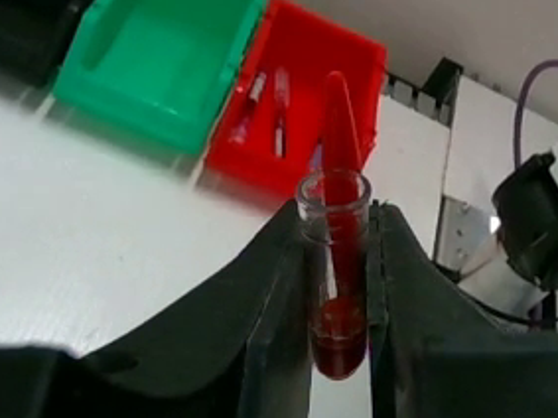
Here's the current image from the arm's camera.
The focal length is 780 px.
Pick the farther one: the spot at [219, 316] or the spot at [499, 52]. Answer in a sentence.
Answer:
The spot at [499, 52] is more distant.
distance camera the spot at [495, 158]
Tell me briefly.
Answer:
31.4 in.
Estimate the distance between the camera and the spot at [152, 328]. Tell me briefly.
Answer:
Roughly 3.6 in.
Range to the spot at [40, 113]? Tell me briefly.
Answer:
Maybe 24.7 in.
